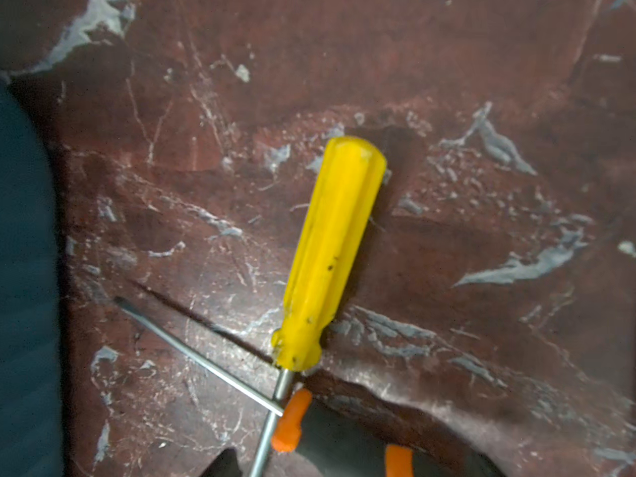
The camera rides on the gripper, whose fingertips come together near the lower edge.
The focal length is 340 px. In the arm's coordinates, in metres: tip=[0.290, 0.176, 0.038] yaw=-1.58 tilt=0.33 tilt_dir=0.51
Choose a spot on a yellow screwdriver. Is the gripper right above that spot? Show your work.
Yellow screwdriver: pixel (353, 163)
Where the gripper would land: (359, 441)
Gap right in the image ~ -0.002 m
Gap up in the image ~ 0.078 m
Image right, in the arm's axes = (cos(yaw), sin(yaw)) = (cos(-1.58), sin(-1.58)) = (-0.009, -1.000)
Image up, in the arm's axes = (-sin(yaw), cos(yaw)) = (1.000, -0.009)
Move = gap right * image right + gap up * image up = -0.002 * (-0.009, -1.000) + 0.078 * (1.000, -0.009) = (0.078, 0.001) m
Goal = tip + move = (0.290, 0.176) + (0.078, 0.001) = (0.368, 0.177) m
Length of the move = sqrt(0.078**2 + 0.001**2) = 0.078 m
Lined up (within 0.02 m)? 0.078 >= 0.02, so no
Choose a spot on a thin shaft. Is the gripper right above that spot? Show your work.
Thin shaft: pixel (124, 304)
Where the gripper would land: (359, 441)
Gap right in the image ~ -0.094 m
Gap up in the image ~ 0.032 m
Image right, in the arm's axes = (cos(yaw), sin(yaw)) = (cos(-1.58), sin(-1.58)) = (-0.009, -1.000)
Image up, in the arm's axes = (-sin(yaw), cos(yaw)) = (1.000, -0.009)
Move = gap right * image right + gap up * image up = -0.094 * (-0.009, -1.000) + 0.032 * (1.000, -0.009) = (0.033, 0.094) m
Goal = tip + move = (0.290, 0.176) + (0.033, 0.094) = (0.323, 0.270) m
Length of the move = sqrt(0.033**2 + 0.094**2) = 0.100 m
Lined up (within 0.02 m)? 0.100 >= 0.02, so no
